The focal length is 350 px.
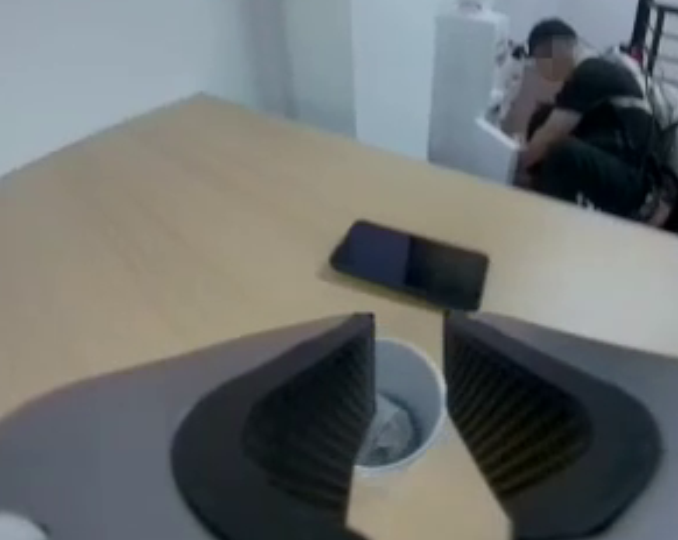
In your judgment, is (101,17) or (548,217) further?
(101,17)

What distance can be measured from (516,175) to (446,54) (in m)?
0.60

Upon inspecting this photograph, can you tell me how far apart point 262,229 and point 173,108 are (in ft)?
1.63

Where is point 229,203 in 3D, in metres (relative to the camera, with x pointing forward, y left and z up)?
(0.452, 0.143, 0.081)

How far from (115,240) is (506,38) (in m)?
1.57

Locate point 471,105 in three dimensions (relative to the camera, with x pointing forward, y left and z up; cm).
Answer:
(132.2, -57.2, 68.8)

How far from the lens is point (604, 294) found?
308mm

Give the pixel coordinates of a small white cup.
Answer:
(397, 413)

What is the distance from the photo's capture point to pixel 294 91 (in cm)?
97.7

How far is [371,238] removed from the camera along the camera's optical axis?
382mm

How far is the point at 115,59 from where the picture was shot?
0.57 meters

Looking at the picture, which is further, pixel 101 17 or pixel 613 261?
pixel 101 17

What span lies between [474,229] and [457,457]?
24.5cm

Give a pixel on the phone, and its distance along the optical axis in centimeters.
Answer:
[406, 264], 35.5 centimeters

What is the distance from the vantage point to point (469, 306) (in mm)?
314

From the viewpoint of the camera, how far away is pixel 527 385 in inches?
2.95

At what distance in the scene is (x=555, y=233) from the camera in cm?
36.9

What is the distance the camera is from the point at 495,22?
102.8 cm

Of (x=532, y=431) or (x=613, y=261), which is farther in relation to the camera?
(x=613, y=261)
